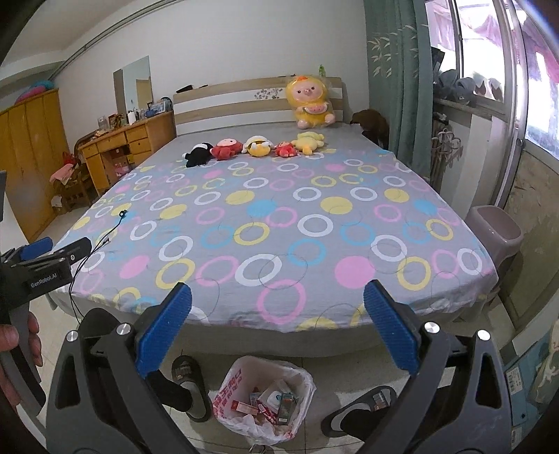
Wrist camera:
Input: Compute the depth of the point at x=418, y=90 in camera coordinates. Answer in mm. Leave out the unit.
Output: 951
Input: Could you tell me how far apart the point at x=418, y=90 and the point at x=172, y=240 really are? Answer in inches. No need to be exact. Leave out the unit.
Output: 61
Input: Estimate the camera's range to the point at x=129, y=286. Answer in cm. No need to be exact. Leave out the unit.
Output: 45
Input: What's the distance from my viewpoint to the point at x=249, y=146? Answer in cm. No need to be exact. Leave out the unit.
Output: 115
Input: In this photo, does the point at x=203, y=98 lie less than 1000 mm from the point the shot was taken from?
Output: No.
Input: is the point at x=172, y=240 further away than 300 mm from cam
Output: Yes.
